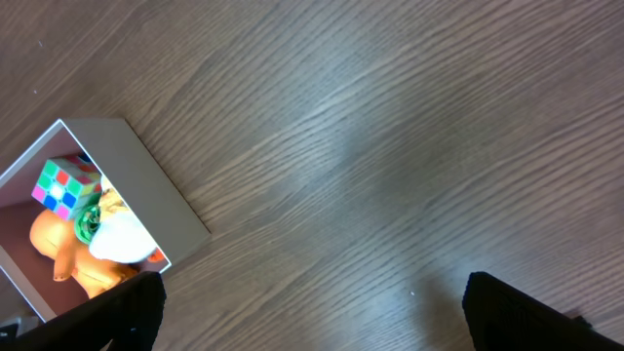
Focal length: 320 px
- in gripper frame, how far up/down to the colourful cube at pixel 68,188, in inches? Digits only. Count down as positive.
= 4.0
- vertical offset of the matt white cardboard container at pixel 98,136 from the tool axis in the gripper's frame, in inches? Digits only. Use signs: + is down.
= 1.5
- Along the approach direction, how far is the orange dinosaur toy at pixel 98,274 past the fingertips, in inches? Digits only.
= 9.0
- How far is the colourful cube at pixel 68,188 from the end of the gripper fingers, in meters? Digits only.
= 0.402
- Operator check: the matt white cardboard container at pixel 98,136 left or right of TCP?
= left
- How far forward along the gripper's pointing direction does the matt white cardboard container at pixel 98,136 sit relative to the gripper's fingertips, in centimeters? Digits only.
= 26.3
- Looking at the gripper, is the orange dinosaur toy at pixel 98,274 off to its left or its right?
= left
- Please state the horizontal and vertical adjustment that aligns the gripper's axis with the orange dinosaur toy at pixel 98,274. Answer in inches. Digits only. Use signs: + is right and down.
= [-10.3, 8.0]
